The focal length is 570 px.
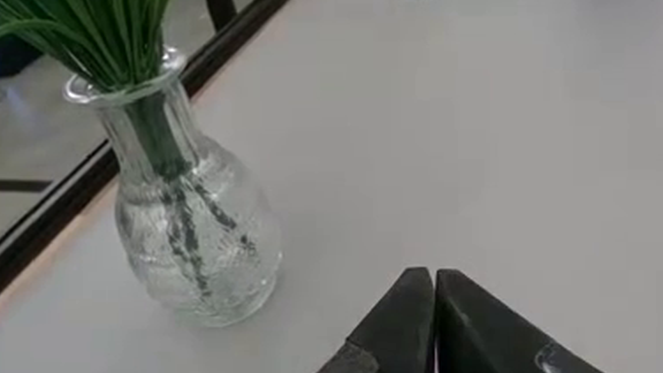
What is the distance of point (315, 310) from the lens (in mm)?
301

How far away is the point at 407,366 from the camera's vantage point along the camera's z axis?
0.066m

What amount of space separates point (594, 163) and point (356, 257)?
157 millimetres

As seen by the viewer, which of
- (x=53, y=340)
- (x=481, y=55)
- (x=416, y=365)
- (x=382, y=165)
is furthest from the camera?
(x=481, y=55)

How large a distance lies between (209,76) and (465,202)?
0.320 meters

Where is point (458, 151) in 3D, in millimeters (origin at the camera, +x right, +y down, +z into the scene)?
(86, -24, 381)

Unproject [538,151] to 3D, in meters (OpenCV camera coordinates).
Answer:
(0.134, -0.023, 0.361)

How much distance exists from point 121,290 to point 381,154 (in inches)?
7.36

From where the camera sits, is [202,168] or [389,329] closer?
[389,329]

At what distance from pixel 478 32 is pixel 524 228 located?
0.857ft

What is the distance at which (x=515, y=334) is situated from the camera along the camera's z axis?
7.5 centimetres

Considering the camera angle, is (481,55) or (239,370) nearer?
(239,370)

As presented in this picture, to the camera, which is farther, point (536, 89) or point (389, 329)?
point (536, 89)

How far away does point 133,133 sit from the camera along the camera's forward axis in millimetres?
245

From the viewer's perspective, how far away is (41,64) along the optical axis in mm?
3321

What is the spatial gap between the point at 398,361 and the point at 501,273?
0.237 m

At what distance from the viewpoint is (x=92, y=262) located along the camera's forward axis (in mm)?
375

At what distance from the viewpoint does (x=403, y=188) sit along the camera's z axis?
1.192 ft

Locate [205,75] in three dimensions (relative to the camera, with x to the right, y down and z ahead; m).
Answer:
(-0.118, -0.106, 0.560)

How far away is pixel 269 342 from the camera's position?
291mm

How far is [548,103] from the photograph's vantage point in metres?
0.402

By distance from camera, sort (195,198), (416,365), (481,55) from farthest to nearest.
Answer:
(481,55), (195,198), (416,365)

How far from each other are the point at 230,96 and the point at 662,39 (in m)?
0.364
